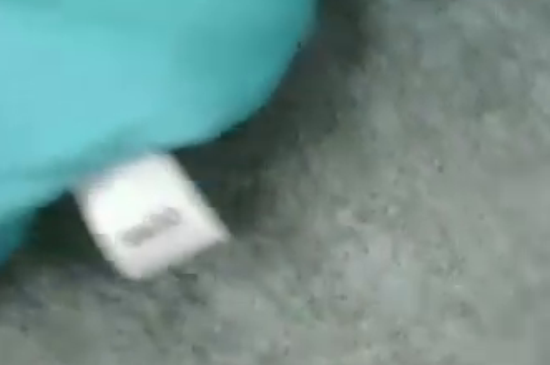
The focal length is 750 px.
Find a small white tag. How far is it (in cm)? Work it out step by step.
Position in the image: (152, 219)
Opposite edges: (96, 240), (196, 190)
Apparent span = √((196 - 96)² + (240 - 190)²) = 112 px
Real span ≈ 1.4 cm
Distance from the camera = focal length · real span / apparent span = 750 · 1.4 / 112 = 9.4 cm
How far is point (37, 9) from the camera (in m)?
0.09
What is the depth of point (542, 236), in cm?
13.1
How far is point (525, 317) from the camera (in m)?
0.13
